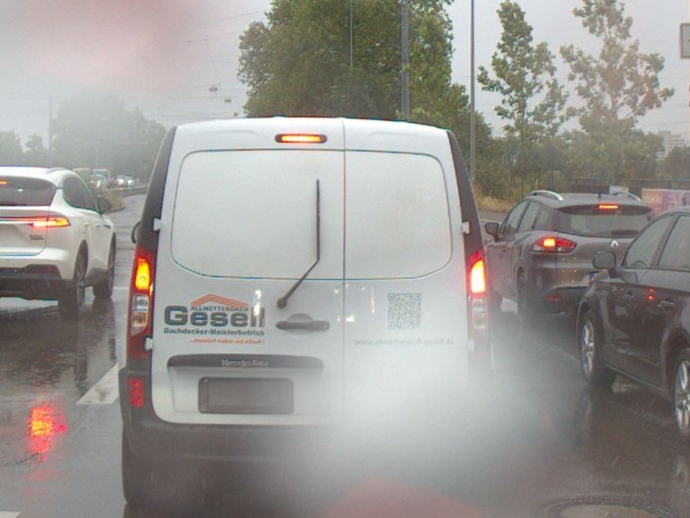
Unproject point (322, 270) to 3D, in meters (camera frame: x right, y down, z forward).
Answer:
(-0.10, 0.05, 5.78)

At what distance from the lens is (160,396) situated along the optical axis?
579 cm

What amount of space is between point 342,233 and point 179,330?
32.5 inches

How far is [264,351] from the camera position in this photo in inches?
227

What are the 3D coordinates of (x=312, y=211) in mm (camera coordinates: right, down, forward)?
(-144, -200, 5768)

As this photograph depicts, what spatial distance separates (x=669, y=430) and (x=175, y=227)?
3.45 m

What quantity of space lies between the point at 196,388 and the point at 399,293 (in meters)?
0.97

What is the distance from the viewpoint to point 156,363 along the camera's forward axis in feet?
18.9

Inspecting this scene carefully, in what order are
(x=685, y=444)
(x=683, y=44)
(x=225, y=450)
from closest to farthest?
(x=225, y=450)
(x=685, y=444)
(x=683, y=44)

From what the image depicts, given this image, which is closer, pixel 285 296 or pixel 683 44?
pixel 285 296

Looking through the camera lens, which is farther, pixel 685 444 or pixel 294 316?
pixel 685 444

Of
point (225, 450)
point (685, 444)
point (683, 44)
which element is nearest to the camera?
point (225, 450)

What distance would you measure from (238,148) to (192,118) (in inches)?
9.4

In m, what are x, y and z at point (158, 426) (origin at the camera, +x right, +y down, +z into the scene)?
(-0.81, 0.69, 5.71)

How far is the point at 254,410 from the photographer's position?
18.8ft

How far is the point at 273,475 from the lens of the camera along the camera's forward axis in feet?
18.6

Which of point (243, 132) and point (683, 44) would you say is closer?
point (243, 132)

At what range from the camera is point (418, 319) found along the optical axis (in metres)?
5.81

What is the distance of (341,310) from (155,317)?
821 mm

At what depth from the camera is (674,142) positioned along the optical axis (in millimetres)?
23390

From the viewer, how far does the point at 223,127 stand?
583 centimetres

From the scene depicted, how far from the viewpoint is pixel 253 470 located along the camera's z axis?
5701mm

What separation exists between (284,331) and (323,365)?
0.72 ft
